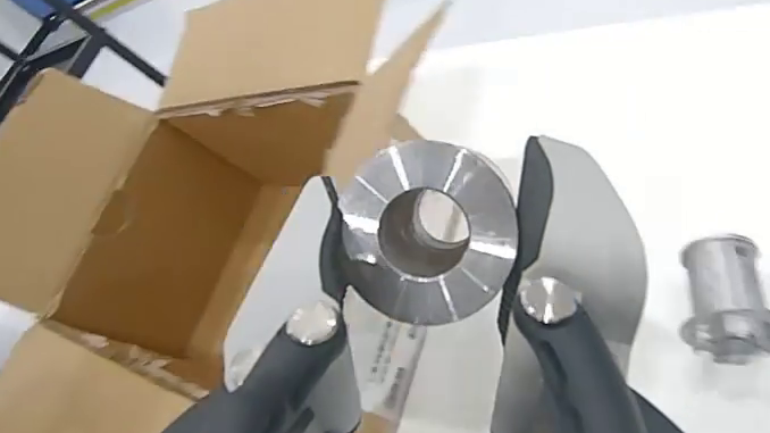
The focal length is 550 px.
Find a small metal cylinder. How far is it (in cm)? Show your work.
Position in the image: (733, 326)
Endpoints: (735, 235), (735, 363)
Apparent span = 363 − 235 = 128 px
True span ≈ 7.5 cm
Depth = focal length × true span / apparent span = 550 × 7.5 / 128 = 32.2 cm
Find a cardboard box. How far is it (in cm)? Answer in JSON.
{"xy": [132, 226], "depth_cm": 54.5}
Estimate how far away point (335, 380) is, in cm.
8.3
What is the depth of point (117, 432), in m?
0.33
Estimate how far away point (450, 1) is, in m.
1.80
